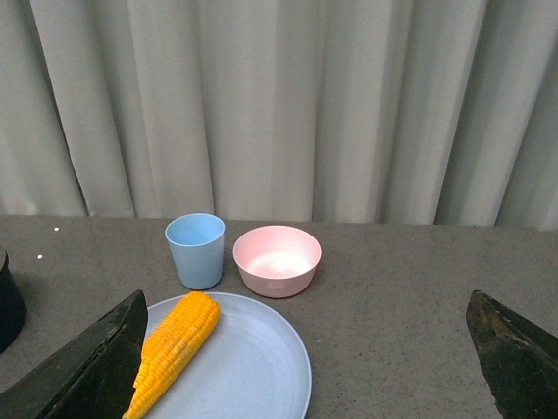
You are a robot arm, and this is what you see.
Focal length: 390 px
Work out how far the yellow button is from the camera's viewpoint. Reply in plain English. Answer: I can't see the yellow button here.
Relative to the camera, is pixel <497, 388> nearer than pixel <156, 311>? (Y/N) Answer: Y
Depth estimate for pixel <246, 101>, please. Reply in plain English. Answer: Somewhere near 57.0 centimetres.
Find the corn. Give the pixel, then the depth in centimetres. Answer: <173, 350>, 37.9 centimetres
